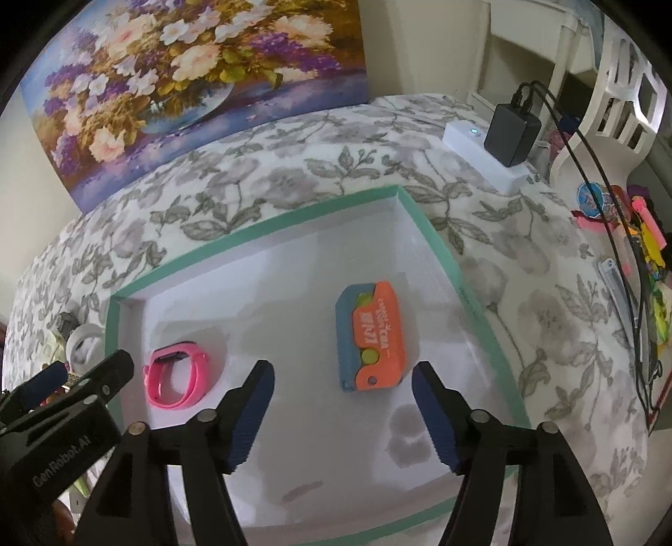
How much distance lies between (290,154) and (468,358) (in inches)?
11.29

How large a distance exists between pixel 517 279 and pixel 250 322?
0.749 ft

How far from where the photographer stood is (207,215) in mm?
244

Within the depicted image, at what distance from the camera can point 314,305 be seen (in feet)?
0.623

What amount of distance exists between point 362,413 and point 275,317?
93mm

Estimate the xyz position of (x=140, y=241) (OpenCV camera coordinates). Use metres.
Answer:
(-0.244, -0.066, 0.242)

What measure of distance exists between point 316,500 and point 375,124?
0.412 meters

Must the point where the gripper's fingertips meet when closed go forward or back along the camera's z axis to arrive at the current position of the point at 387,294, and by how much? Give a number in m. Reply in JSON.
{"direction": "forward", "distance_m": 0.039}

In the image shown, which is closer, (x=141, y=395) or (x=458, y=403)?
(x=458, y=403)

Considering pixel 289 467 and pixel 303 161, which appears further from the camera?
pixel 303 161

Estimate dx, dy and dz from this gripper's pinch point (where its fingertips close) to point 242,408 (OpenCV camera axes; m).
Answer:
(-0.033, 0.000, -0.055)

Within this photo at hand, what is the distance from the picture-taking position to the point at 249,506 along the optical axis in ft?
0.426

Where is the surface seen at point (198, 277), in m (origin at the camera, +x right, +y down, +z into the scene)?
(-0.128, -0.017, 0.208)

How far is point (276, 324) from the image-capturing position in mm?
186

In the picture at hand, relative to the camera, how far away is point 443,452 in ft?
0.214

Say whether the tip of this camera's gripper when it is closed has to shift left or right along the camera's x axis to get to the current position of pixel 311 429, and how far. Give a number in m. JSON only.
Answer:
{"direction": "left", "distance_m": 0.020}

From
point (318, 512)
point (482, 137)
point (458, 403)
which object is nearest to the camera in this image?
point (458, 403)

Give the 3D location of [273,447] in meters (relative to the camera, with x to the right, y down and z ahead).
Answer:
(-0.045, 0.102, 0.149)

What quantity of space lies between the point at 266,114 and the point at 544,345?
0.455 metres

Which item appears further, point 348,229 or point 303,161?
point 303,161

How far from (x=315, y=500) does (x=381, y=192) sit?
0.787 feet

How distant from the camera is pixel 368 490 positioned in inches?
5.27

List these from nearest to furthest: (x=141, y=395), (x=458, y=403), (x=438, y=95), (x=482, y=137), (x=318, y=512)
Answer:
(x=458, y=403)
(x=318, y=512)
(x=141, y=395)
(x=482, y=137)
(x=438, y=95)

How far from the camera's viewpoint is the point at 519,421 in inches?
4.90

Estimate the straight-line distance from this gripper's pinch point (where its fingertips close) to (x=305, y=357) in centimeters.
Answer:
5.2

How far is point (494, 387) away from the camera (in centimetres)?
14.9
